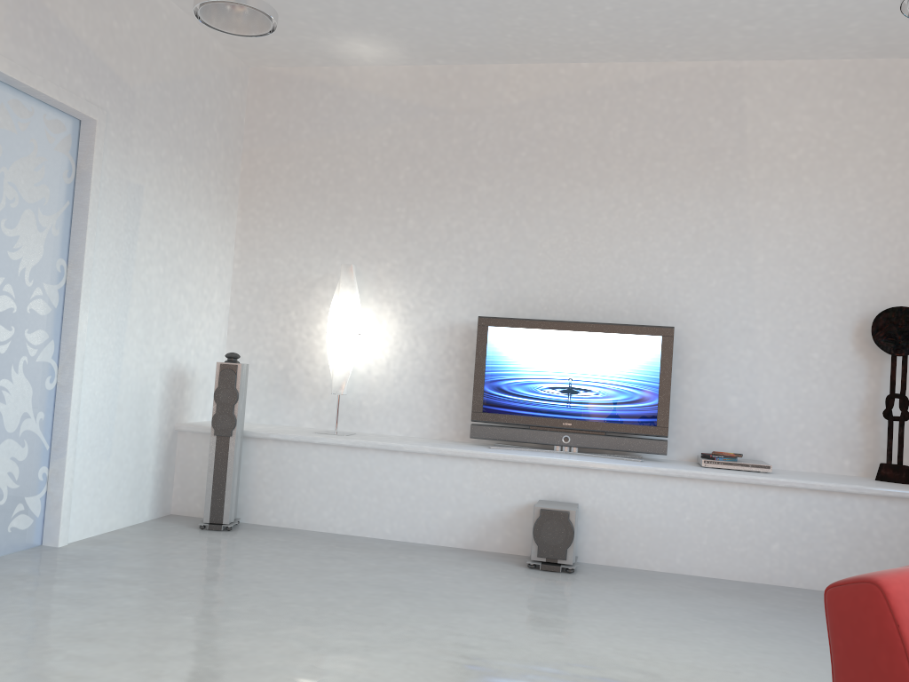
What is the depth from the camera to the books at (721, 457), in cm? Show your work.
Opposite edges: (700, 455), (741, 457)
Actual span across the line of sight ≈ 27.3 cm
Span in pixels = sqrt((741 - 700)^2 + (457 - 455)^2) = 41 px
Focal length ≈ 790 px
Distance = focal length * actual span / span in pixels = 790 * 27.3 / 41 = 526.0 cm
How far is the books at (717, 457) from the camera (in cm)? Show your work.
Opposite edges: (700, 456), (737, 459)
Actual span across the line of sight ≈ 24.6 cm
Span in pixels = sqrt((737 - 700)^2 + (459 - 456)^2) = 37 px
Distance = focal length * actual span / span in pixels = 790 * 24.6 / 37 = 525.2 cm
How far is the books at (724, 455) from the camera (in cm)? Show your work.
Opposite edges: (709, 454), (743, 455)
Actual span across the line of sight ≈ 22.0 cm
Span in pixels = sqrt((743 - 709)^2 + (455 - 454)^2) = 34 px
Distance = focal length * actual span / span in pixels = 790 * 22.0 / 34 = 511.2 cm
